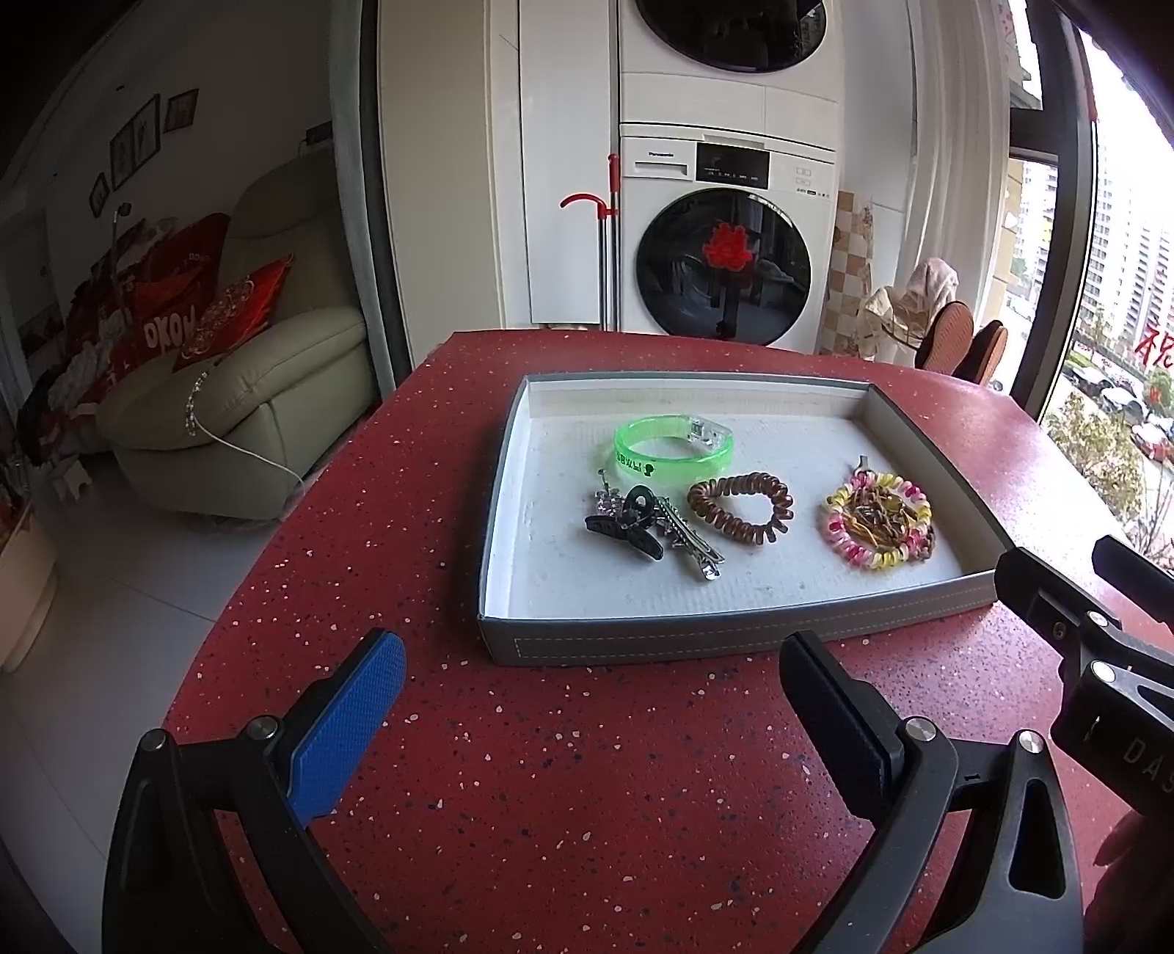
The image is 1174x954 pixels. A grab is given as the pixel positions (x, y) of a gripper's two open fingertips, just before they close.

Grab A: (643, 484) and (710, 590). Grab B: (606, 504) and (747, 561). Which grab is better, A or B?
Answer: B

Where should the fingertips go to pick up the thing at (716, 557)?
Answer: [[615, 511], [732, 561]]

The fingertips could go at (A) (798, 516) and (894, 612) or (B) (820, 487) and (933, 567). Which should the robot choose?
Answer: B

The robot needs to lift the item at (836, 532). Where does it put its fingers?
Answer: [[818, 495], [940, 564]]

